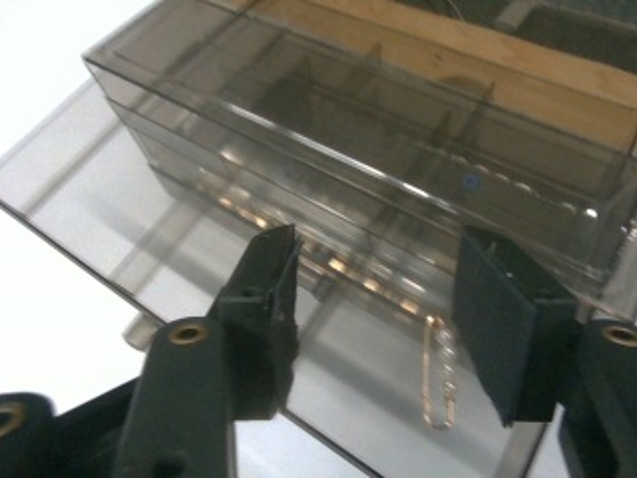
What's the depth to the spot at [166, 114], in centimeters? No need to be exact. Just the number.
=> 20
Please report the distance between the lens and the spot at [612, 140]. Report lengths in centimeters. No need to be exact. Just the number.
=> 20
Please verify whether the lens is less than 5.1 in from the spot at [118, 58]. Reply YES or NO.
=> NO.
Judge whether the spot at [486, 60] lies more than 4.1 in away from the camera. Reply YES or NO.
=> YES.
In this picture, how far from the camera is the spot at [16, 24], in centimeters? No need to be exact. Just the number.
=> 40
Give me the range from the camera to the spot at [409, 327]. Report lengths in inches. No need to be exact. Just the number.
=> 9
